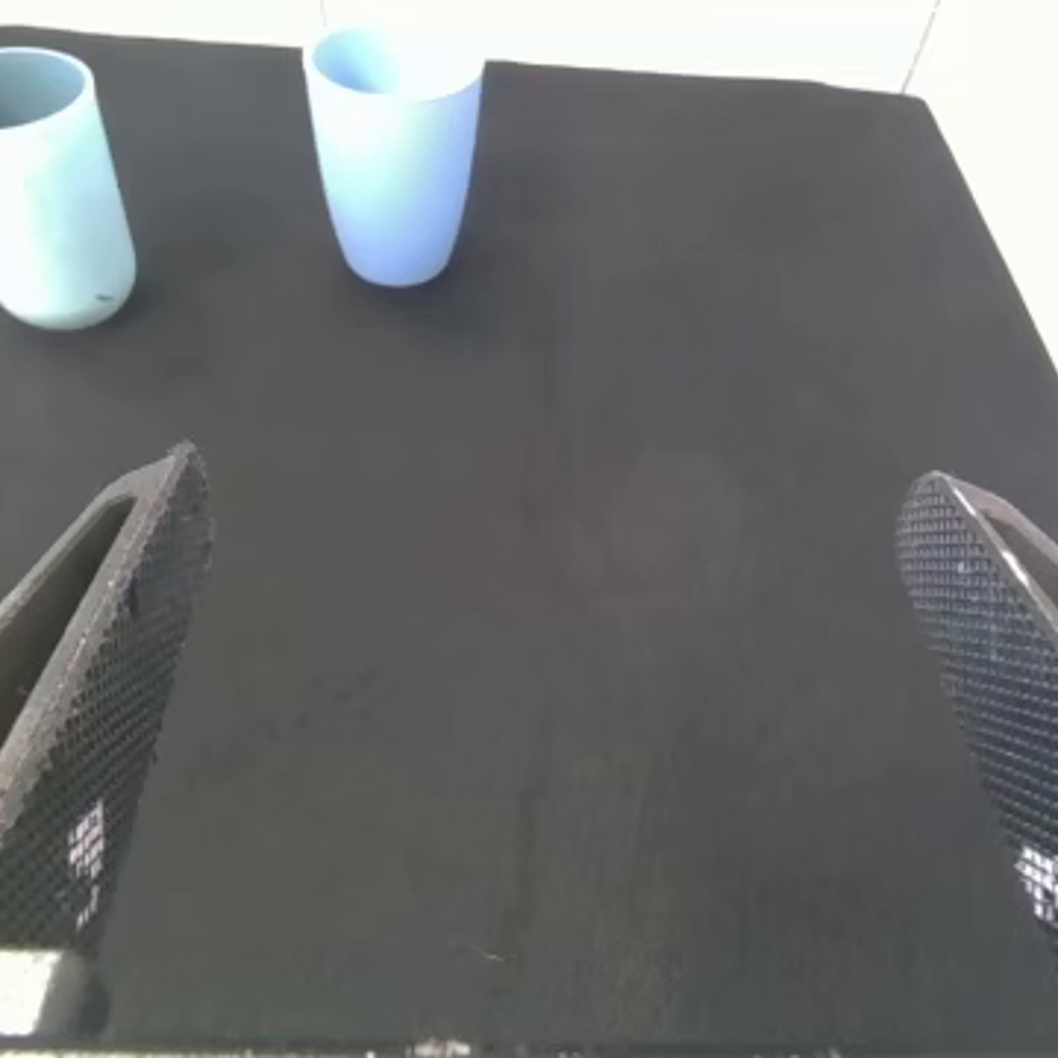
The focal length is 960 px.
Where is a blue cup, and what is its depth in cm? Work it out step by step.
Location: (395, 157)
Edge pixels: (314, 149), (473, 161)
Size in the image = sqrt((473 - 314)^2 + (161 - 149)^2) = 159 px
Real size ≈ 7.2 cm
Distance from the camera = focal length * real size / size in the image = 960 * 7.2 / 159 = 43.5 cm
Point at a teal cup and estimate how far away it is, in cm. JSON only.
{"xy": [24, 183], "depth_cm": 37.8}
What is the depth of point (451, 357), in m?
0.446
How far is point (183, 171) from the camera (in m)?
0.537
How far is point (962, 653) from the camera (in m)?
0.114
